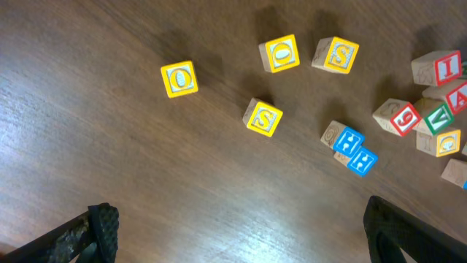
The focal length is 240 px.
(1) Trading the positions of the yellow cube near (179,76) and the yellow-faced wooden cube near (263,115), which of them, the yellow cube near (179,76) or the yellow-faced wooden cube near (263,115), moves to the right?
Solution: The yellow cube
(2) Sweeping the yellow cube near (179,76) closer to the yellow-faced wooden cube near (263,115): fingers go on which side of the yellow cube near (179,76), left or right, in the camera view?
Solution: Left
